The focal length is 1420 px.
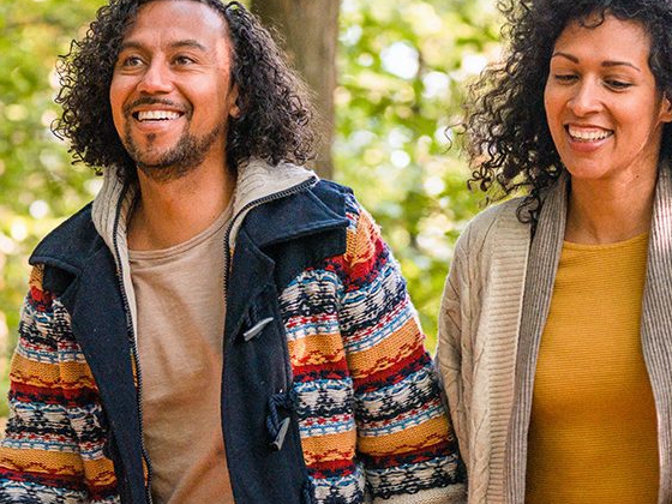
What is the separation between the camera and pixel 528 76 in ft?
10.3

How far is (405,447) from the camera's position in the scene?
9.84ft

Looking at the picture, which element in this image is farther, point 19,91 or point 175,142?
point 19,91

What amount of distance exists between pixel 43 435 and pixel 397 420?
2.47ft

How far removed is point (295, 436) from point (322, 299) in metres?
0.28

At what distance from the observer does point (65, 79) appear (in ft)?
10.9

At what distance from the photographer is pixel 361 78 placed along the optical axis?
668 centimetres

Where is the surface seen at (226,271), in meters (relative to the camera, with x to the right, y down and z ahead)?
(-0.23, 0.04, 2.92)

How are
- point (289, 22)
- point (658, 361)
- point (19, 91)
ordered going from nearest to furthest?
point (658, 361)
point (289, 22)
point (19, 91)

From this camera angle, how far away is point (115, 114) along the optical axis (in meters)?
2.99

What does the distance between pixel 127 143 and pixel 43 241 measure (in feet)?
0.96

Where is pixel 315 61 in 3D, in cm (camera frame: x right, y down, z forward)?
(-6, -52, 393)

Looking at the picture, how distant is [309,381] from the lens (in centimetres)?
290

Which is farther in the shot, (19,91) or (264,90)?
(19,91)

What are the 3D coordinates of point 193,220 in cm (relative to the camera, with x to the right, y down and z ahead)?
(-30, -7, 301)

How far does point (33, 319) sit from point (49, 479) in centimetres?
34

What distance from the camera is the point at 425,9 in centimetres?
810

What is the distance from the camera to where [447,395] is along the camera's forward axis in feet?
10.1

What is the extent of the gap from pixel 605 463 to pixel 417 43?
134 inches

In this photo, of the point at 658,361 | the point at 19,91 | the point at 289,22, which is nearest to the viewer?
the point at 658,361

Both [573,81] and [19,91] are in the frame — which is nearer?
[573,81]

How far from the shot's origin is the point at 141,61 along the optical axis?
3.00m

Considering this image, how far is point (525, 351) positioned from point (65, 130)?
120 cm
